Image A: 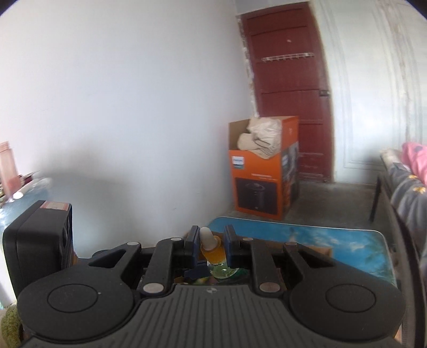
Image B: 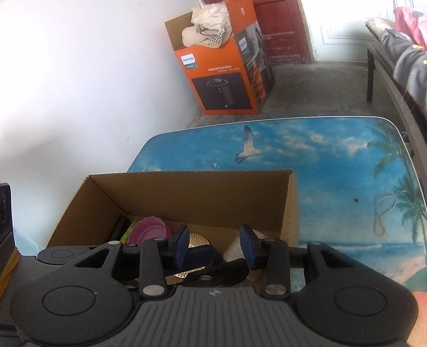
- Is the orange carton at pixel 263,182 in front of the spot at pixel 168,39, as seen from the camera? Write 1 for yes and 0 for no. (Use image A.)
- 0
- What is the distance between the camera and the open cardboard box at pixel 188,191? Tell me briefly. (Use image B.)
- About 8.8 inches from the camera.
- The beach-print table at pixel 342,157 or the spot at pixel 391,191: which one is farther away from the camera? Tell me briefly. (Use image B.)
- Farther: the beach-print table at pixel 342,157
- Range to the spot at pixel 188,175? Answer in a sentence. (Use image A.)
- I'd say 49.7 inches.
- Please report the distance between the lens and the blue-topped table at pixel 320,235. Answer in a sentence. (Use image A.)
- Its depth is about 19.2 inches.
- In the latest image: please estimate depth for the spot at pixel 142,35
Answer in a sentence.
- The depth is 38.1 inches.
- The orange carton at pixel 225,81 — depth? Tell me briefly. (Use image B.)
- Looks like 44.2 inches.
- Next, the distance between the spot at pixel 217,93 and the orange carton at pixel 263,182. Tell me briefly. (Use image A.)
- Approximately 29.7 inches.
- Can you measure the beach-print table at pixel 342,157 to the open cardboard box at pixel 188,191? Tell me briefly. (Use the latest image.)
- Roughly 9.1 inches.
